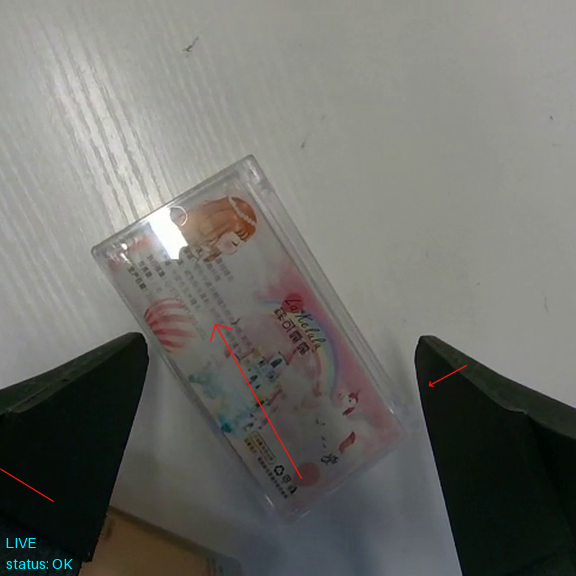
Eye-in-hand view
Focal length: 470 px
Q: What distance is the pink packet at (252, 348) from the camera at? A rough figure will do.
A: Approximately 16cm
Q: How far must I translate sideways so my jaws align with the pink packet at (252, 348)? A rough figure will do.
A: Left: 1cm
